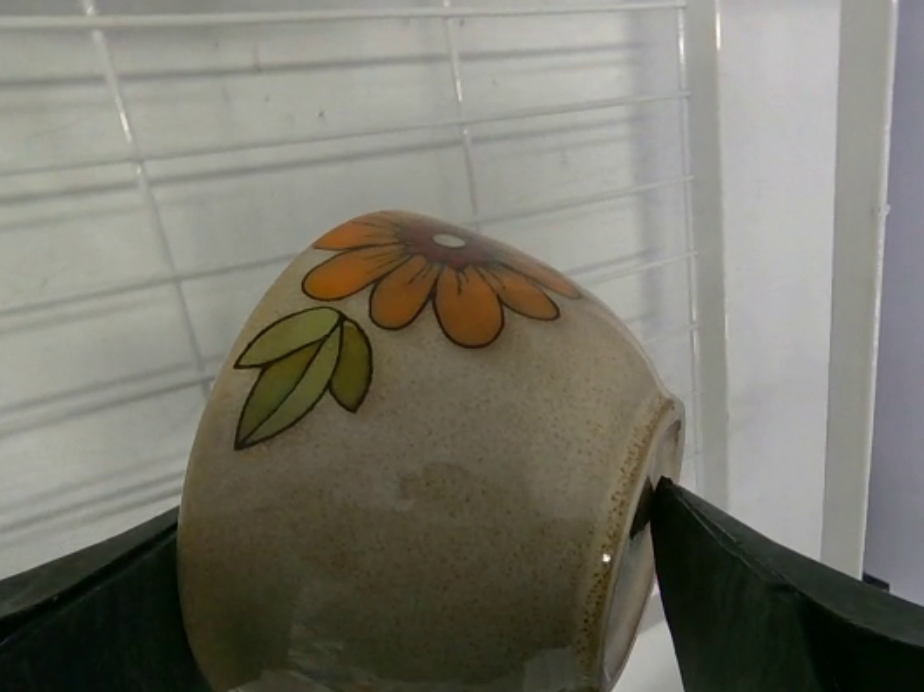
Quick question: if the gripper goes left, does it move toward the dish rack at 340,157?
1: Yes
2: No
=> 1
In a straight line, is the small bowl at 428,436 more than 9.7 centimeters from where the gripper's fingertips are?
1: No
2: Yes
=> 1
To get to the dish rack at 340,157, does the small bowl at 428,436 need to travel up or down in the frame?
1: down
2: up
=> 2
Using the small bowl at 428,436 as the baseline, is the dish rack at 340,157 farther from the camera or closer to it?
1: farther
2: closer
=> 1
